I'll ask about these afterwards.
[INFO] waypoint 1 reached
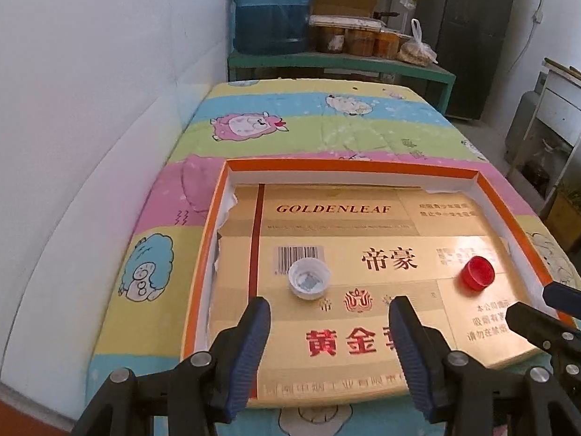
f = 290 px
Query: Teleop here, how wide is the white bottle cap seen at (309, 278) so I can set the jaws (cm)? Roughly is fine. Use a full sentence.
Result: The white bottle cap seen at (309, 278) is approximately 3 centimetres in width.
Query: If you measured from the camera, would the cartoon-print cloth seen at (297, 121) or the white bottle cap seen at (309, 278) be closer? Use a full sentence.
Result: Of the cartoon-print cloth seen at (297, 121) and the white bottle cap seen at (309, 278), the one in front from the camera's view is the white bottle cap.
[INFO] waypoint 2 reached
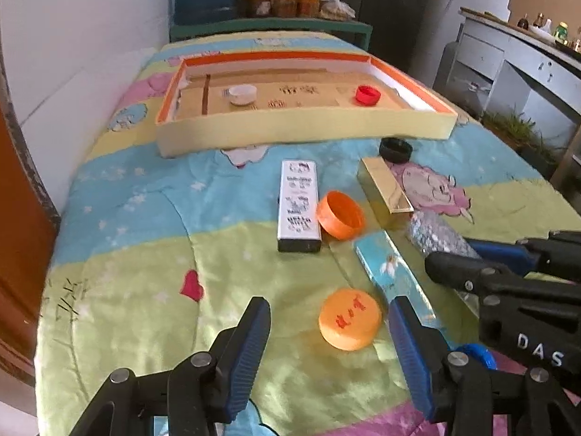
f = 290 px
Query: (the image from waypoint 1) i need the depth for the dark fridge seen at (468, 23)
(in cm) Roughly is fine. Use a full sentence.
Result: The z-distance from the camera to the dark fridge seen at (468, 23) is 144 centimetres.
